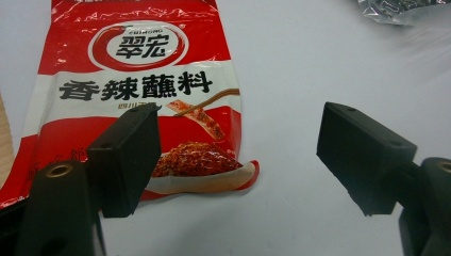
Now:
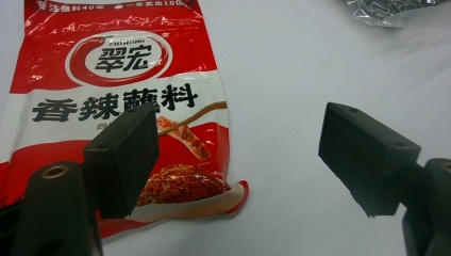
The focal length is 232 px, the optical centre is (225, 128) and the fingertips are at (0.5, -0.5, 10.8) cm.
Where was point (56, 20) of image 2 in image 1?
[79, 9]
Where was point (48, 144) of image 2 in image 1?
[74, 119]
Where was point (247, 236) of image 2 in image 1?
[256, 212]
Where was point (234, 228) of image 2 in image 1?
[244, 205]
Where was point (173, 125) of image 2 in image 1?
[189, 107]
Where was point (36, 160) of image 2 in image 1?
[63, 133]
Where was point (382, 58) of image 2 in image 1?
[390, 54]
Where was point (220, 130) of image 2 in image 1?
[233, 114]
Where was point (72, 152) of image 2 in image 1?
[95, 128]
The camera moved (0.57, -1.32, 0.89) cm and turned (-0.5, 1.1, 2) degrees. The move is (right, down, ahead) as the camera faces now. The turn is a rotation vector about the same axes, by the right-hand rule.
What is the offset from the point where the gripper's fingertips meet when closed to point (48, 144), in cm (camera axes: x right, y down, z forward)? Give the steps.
Match in image 1: (74, 119)
Lens distortion: small
With the camera's turn undone = (74, 119) rotated by (0.5, -1.1, -2) degrees = (67, 122)
Shift in y = 122 - 144 = -22 px
Pixels from centre = 122 - 128 = -6 px
Depth = (focal length × move down - pixels from centre × move ahead) / shift = (232 × (-1.32) - (-6) × 0.89) / (-22) = (-306.24 - (-5.34)) / (-22) = -300.9 / (-22) = 13.7 cm
Right of the camera ≈ -10.6 cm
Down from the camera ≈ 1.0 cm
From the fingertips = (right, down, depth) - fingertips = (-10.6, 1.0, 13.7) - (0.5, -0.5, 10.8) = (-11.1, 1.5, 2.9) cm
If I closed now, would that point be between the fingertips? no
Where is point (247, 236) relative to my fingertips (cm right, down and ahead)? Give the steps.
Match in image 1: (256, 212)
Lens distortion: small
With the camera's turn undone = (256, 212) rotated by (0.5, -1.1, -2) degrees = (254, 208)
Shift in y = 208 - 236 = -28 px
Pixels from centre = 208 - 128 = 80 px
Depth = (focal length × move down - pixels from centre × move ahead) / shift = (232 × (-1.32) - 80 × 0.89) / (-28) = (-306.24 - 71.2) / (-28) = -377.44 / (-28) = 13.5 cm
Right of the camera = (x - centre x) × depth / focal length = (247 - 225) × 13.5 / 232 = 1.3 cm
Down from the camera = (y - centre y) × depth / focal length = (236 - 128) × 13.5 / 232 = 6.3 cm
From the fingertips = (right, down, depth) - fingertips = (1.3, 6.3, 13.5) - (0.5, -0.5, 10.8) = (0.8, 6.8, 2.7) cm
If I closed now, would that point be between the fingertips? no
